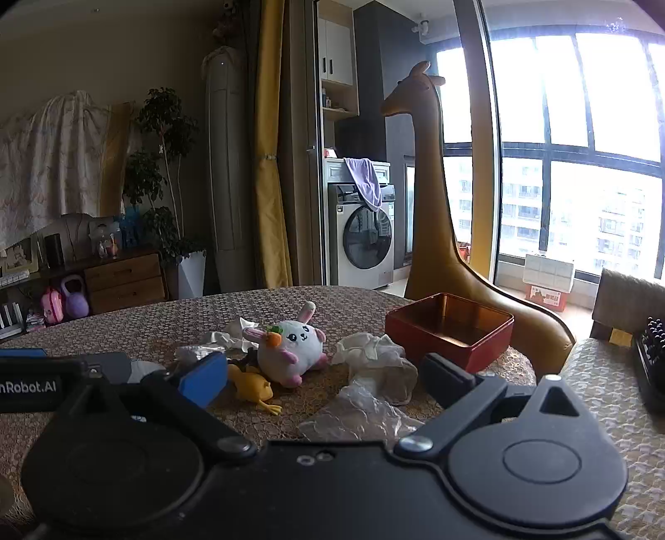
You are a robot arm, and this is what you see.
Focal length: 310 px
the point at 570,146 depth (m) = 1.60
the point at 399,217 to the point at 570,146 straight line (m) = 1.57
estimated depth of the point at 71,200 (m) = 1.37
the point at 412,373 vs the point at 383,175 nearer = point at 412,373
the point at 435,378 depth (m) = 0.13
camera proximity the point at 498,355 vs the point at 399,217 = point at 498,355
